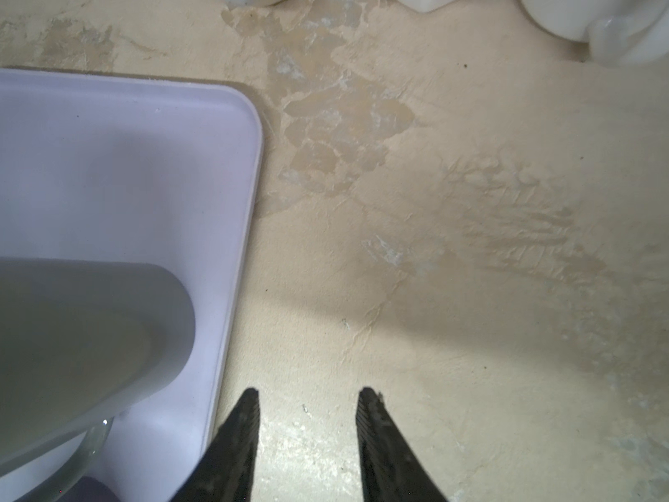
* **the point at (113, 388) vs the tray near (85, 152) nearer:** The point at (113, 388)
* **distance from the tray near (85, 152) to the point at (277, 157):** 0.146 metres
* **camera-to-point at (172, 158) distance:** 0.186 metres
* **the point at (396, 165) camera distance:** 0.178 metres
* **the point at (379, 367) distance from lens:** 0.169 metres
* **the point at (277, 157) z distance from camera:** 0.183 metres
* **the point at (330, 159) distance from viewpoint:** 0.181 metres
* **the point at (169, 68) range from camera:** 0.195 metres
